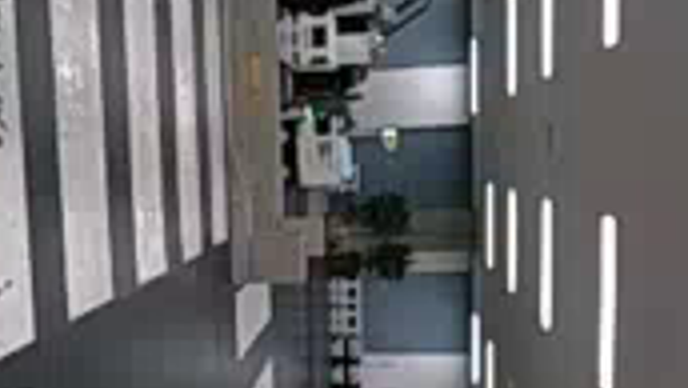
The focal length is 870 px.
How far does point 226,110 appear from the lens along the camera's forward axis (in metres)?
6.50

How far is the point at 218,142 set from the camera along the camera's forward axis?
6212 millimetres

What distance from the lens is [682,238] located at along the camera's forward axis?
195.70 inches

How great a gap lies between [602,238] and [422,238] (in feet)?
22.47

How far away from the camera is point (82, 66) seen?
3397 millimetres

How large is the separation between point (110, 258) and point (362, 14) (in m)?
6.84

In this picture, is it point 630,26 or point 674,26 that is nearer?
point 674,26

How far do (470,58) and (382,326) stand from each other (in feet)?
13.60

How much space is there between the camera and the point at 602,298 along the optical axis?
651.9 centimetres

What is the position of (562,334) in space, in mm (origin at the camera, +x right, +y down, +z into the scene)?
(1810, 1224, 7916)

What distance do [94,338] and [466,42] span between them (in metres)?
10.79

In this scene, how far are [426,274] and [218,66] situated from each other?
7.84m

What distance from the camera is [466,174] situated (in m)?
13.47

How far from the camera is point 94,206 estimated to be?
3475 mm

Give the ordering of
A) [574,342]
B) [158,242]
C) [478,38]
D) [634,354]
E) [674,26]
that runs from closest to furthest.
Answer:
[158,242], [674,26], [634,354], [574,342], [478,38]

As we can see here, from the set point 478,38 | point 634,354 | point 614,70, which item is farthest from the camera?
point 478,38

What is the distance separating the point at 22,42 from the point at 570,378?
599.7 centimetres

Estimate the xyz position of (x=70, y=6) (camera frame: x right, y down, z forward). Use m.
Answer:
(-1.059, -0.730, 3.286)

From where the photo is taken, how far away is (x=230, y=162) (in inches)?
262.30

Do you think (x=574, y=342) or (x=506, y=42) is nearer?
(x=574, y=342)

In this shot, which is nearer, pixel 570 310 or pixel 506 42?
pixel 570 310

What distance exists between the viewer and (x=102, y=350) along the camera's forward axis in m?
3.48

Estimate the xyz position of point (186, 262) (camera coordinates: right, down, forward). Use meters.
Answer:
(-0.935, 0.398, 5.032)
